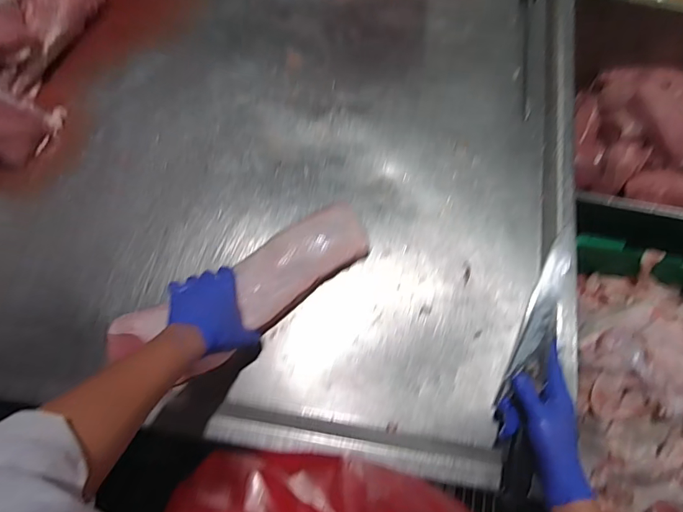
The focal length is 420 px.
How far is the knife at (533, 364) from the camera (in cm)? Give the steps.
Opposite edges: (563, 231), (513, 507)
True size parallel to the image plane ≈ 36.3 cm
Size in the image = √((563 − 513)² + (507 − 231)²) = 280 px
Distance = focal length × true size ÷ size in the image = 420 × 36.3 ÷ 280 = 54.4 cm
